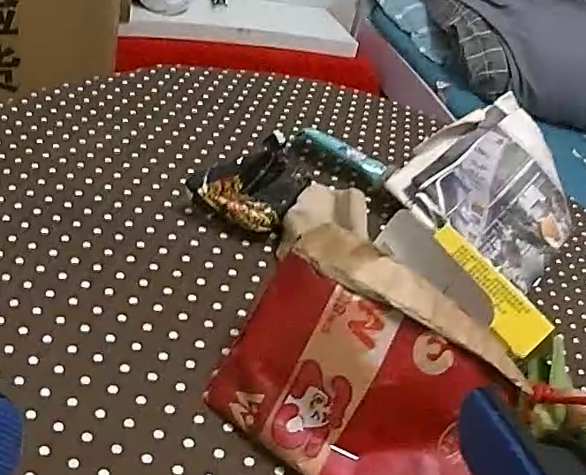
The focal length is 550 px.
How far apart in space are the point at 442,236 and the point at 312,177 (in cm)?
12.0

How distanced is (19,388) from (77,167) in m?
0.15

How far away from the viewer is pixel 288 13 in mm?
1551

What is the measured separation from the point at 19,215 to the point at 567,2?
1.69m

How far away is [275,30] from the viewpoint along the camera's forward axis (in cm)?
142.0

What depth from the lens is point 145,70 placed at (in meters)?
0.40

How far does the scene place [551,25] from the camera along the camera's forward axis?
4.127 ft

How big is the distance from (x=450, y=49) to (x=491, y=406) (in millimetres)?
1432

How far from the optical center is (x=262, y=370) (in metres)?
0.20

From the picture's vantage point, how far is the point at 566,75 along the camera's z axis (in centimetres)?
123.9

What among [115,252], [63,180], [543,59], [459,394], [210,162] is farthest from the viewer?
[543,59]

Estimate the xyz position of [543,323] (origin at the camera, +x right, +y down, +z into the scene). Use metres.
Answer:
(0.108, 0.036, 0.215)

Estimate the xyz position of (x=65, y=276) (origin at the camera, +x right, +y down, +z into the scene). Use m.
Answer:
(-0.105, 0.018, 0.236)

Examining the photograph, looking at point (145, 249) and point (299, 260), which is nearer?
point (299, 260)

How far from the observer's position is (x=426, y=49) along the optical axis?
1.44 meters

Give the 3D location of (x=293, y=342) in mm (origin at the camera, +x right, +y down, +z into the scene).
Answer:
(1, 37, 190)

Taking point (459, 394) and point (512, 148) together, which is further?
point (512, 148)

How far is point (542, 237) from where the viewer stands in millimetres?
326

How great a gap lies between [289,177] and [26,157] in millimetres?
156

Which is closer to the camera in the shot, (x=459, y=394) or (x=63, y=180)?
(x=459, y=394)

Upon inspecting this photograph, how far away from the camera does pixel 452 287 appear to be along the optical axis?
9.20 inches

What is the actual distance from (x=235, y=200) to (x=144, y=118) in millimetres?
116

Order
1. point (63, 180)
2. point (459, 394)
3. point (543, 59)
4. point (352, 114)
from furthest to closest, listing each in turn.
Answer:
1. point (543, 59)
2. point (352, 114)
3. point (63, 180)
4. point (459, 394)
